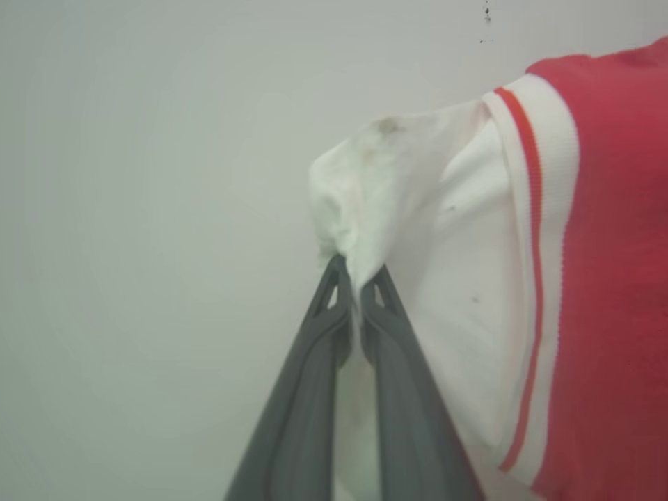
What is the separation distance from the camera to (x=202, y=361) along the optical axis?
31.1cm

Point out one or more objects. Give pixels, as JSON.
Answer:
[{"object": "garment", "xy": [655, 244]}]

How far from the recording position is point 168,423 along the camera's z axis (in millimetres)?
316

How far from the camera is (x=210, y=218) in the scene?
0.977 feet

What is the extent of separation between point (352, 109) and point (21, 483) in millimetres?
477

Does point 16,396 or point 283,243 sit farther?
point 16,396

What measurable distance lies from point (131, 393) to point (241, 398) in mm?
95

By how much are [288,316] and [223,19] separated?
236mm

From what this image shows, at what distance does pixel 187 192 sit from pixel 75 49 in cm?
12.3

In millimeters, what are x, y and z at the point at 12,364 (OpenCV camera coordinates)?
(-322, 114, 356)

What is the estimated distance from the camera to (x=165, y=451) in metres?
0.329

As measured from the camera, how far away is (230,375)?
31.6 centimetres

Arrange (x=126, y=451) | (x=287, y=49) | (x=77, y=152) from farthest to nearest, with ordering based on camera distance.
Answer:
(x=126, y=451) → (x=77, y=152) → (x=287, y=49)

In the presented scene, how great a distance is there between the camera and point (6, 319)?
0.347m

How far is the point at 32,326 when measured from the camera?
1.128ft

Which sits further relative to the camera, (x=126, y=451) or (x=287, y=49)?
(x=126, y=451)

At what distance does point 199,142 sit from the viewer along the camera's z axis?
0.888 ft

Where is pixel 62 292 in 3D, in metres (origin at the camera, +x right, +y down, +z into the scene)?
(-0.251, 0.039, 0.332)
